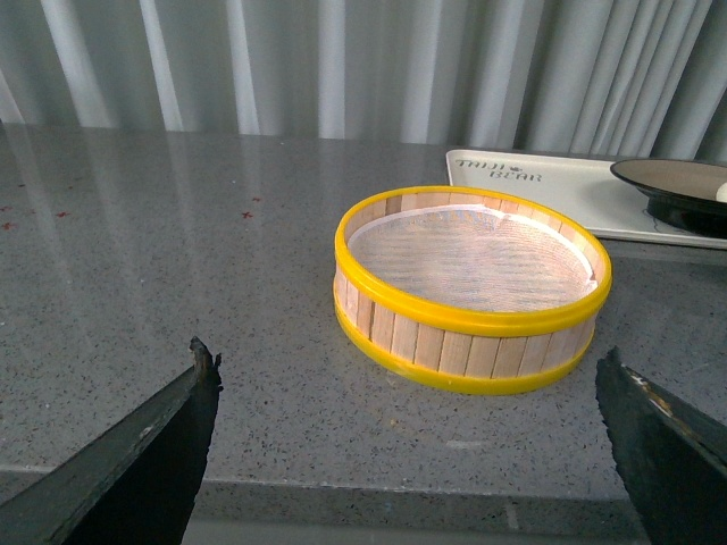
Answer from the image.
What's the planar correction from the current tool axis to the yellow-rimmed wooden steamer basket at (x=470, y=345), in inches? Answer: right: 2.3 and down: 4.2
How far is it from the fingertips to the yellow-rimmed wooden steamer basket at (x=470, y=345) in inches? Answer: 7.5
